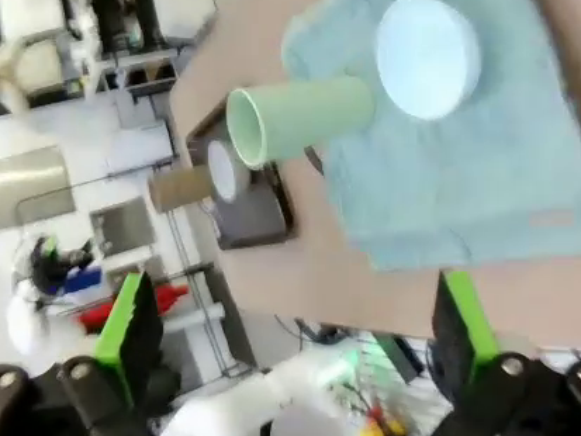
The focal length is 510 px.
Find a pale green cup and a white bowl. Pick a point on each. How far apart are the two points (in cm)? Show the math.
Pale green cup: at (273, 121), depth ≈ 52.4 cm
White bowl: at (426, 44), depth ≈ 44.9 cm
Difference across the image ≈ 15.7 cm
Depth difference = 52.4 − 44.9 = 7.5 cm
Distance = √(difference across the image² + depth difference²) = √(15.7² + 7.5²) = 17.4 cm
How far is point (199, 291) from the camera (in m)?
5.045
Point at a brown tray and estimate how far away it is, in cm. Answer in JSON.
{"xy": [258, 220], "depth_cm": 99.2}
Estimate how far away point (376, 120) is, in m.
0.611
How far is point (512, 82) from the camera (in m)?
0.427
